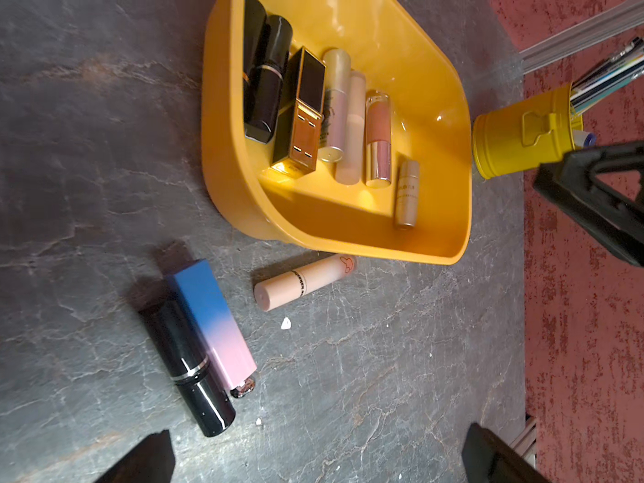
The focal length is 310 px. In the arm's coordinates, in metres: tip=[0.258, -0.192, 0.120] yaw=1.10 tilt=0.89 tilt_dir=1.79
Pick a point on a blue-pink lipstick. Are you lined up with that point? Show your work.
Blue-pink lipstick: at (211, 322)
Where the gripper would land if lowered vertically: (199, 381)
Gap right in the image ≈ 0.006 m
Gap up in the image ≈ 0.028 m
Image right, in the arm's axes = (cos(yaw), sin(yaw)) = (cos(1.10), sin(1.10)) = (0.454, 0.891)
Image up, in the arm's axes = (-sin(yaw), cos(yaw)) = (-0.891, 0.454)
Move = gap right × image right + gap up × image up = 0.006 × (0.454, 0.891) + 0.028 × (-0.891, 0.454) = (-0.022, 0.018) m
Goal = tip + move = (0.258, -0.192) + (-0.022, 0.018) = (0.236, -0.174) m
Length of the move = √((-0.022)² + 0.018²) = 0.028 m
Lined up (within 0.02 m)? 0.028 ≥ 0.02, so no
